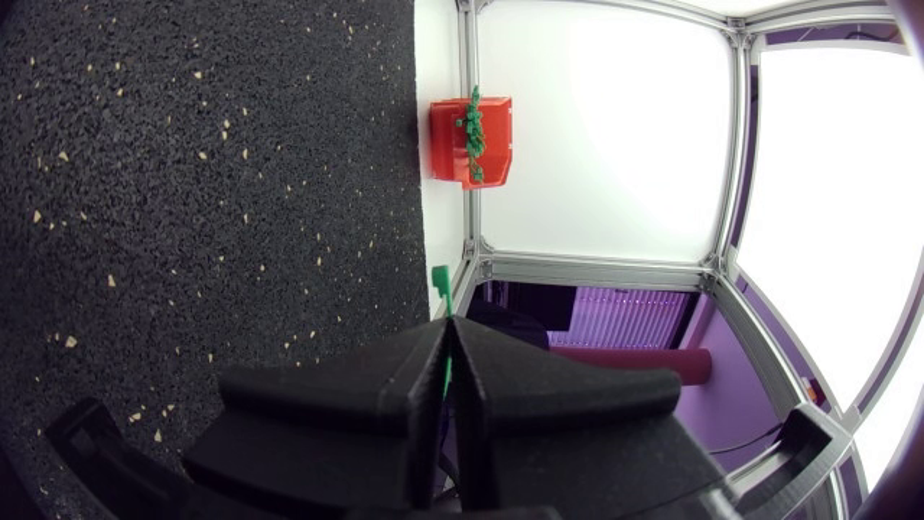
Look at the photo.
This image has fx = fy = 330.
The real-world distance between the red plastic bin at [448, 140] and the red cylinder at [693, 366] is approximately 2.706 m.
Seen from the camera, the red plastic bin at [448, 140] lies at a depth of 0.517 m.
